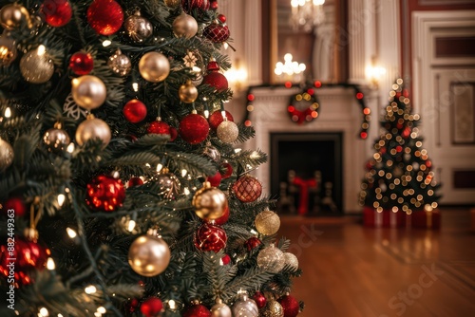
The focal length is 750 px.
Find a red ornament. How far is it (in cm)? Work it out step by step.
Pixel: (105, 193)
Edges: (87, 191), (124, 195)
Size in the image = sqrt((124 - 87)**2 + (195 - 191)**2) = 37 px
True size ~ 7.6 cm
Distance from the camera = focal length * true size / size in the image = 750 * 7.6 / 37 = 154.1 cm
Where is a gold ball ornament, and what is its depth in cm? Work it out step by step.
Pixel: (148, 255)
Edges: (128, 256), (170, 254)
Size in the image = sqrt((170 - 128)**2 + (256 - 254)**2) = 42 px
True size ~ 8.3 cm
Distance from the camera = focal length * true size / size in the image = 750 * 8.3 / 42 = 148.2 cm
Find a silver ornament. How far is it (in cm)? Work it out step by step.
Pixel: (138, 27)
Edges: (127, 18), (148, 37)
Size in the image = sqrt((148 - 127)**2 + (37 - 18)**2) = 28 px
True size ~ 6.0 cm
Distance from the camera = focal length * true size / size in the image = 750 * 6.0 / 28 = 160.7 cm
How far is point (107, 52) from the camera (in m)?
1.572
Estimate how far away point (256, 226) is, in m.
1.828
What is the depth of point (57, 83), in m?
1.549
